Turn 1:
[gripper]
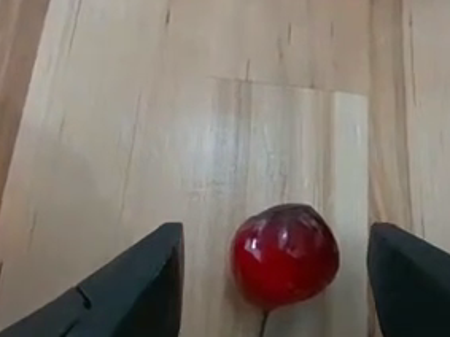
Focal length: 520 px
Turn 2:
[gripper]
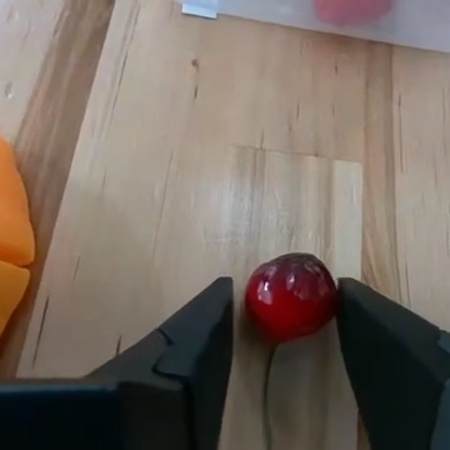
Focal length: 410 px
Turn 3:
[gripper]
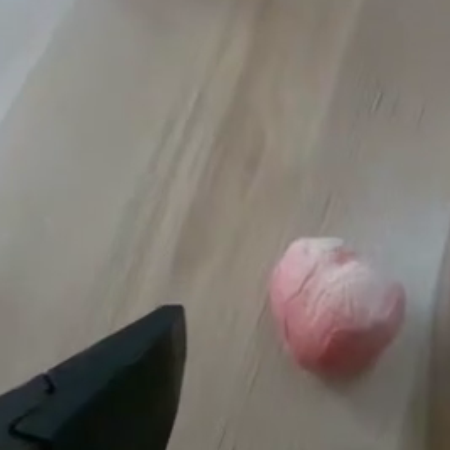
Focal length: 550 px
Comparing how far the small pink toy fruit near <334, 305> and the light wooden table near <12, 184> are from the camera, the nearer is the small pink toy fruit.
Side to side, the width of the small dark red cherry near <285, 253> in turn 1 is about 0.9 inches.
